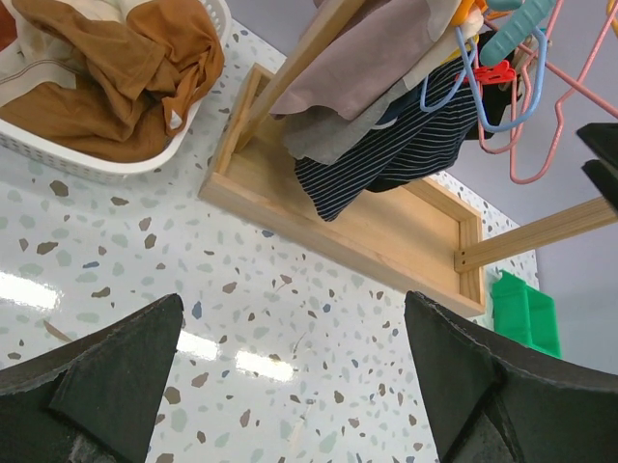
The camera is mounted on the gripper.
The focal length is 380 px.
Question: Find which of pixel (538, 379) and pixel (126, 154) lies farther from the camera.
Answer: That would be pixel (126, 154).

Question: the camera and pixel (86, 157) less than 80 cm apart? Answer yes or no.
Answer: yes

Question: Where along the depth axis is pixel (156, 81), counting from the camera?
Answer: I'd say 40.4 cm.

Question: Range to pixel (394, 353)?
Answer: Maybe 62.9 cm.

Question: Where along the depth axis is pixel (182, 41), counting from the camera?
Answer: It's about 42.6 cm away.

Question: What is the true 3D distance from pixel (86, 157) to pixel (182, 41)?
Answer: ~17.3 cm

